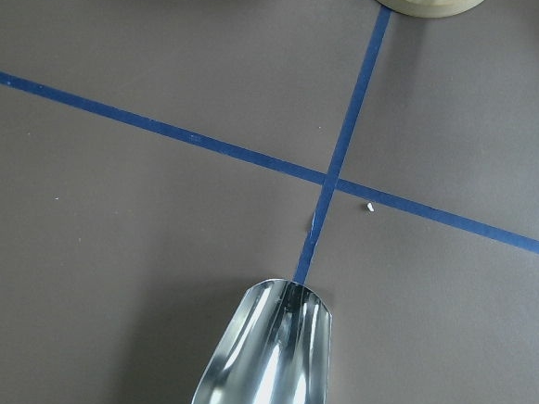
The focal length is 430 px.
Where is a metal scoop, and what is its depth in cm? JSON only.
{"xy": [264, 366], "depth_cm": 32.5}
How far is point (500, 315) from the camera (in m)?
0.352
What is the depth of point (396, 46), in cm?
36.5
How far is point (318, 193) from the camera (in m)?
0.358
